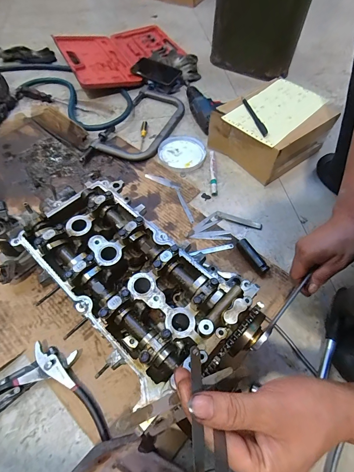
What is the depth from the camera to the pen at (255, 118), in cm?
60.8
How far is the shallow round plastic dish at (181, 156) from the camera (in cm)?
70.8
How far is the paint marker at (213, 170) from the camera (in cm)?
66.9
